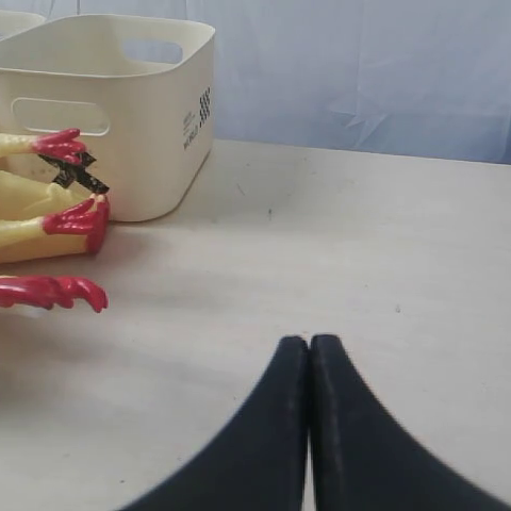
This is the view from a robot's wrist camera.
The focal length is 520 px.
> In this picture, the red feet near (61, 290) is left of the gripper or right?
To line up with the red feet near (61, 290), the gripper must shift left.
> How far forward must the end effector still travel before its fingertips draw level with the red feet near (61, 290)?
The along-axis distance from the fingertips to the red feet near (61, 290) works out to 16.2 cm.
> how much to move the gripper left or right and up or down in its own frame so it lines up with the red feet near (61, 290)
Aligning the claw with the red feet near (61, 290) in the gripper's own frame takes 13.6 cm to the left and 5.7 cm down.
